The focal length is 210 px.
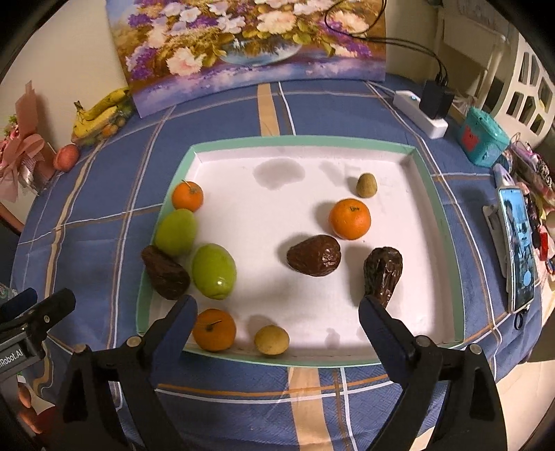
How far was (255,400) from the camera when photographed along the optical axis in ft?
0.447

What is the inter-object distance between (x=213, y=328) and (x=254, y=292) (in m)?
0.051

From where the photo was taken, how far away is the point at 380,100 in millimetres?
309

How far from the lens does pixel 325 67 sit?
333 mm

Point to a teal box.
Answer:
(483, 140)

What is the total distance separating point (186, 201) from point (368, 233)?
0.613 ft

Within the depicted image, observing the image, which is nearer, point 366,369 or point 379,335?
point 379,335

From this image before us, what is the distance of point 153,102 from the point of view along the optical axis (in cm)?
35.2

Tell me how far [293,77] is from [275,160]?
26.6 centimetres

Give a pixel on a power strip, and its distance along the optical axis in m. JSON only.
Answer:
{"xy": [419, 113], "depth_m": 0.257}

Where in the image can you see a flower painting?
[250, 44]

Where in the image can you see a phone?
(518,243)

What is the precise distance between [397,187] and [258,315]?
20.6 cm

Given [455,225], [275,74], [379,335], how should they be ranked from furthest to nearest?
[275,74], [455,225], [379,335]

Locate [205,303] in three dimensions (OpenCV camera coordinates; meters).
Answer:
(-0.064, 0.059, 0.180)

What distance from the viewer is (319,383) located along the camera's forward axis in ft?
0.462

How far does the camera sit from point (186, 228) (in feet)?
0.597

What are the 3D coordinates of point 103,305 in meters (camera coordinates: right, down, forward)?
(-0.211, 0.082, 0.186)

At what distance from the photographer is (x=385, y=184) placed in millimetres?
220

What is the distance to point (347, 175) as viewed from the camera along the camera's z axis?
22.9cm

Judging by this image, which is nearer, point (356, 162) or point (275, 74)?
point (356, 162)
